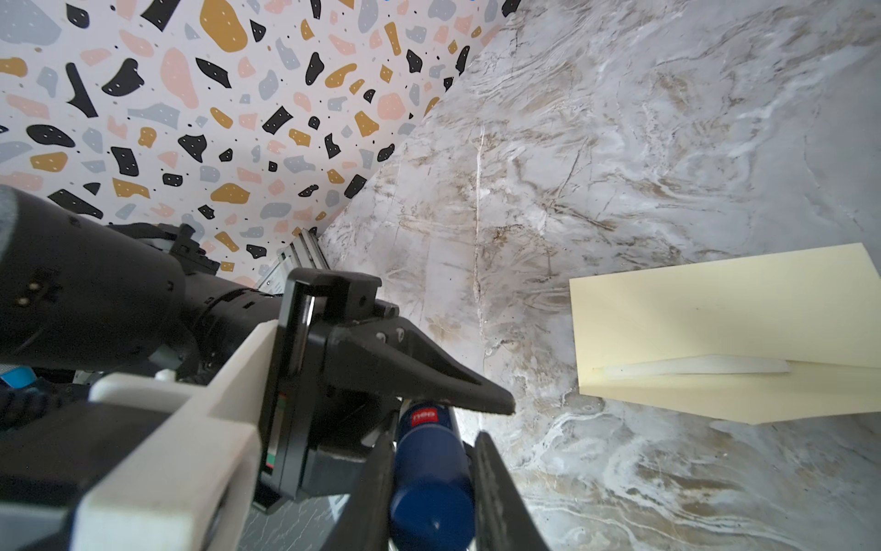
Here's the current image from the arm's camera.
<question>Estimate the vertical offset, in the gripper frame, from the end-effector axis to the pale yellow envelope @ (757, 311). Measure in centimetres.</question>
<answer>down 5.9 centimetres</answer>
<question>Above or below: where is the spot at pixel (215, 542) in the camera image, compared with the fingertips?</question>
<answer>below</answer>
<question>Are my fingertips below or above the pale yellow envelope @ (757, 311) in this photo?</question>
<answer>below</answer>
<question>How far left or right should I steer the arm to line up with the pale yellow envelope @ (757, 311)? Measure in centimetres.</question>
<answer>right 28.1 centimetres</answer>
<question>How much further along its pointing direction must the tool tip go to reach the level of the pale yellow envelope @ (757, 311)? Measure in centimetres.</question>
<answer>15.8 centimetres</answer>
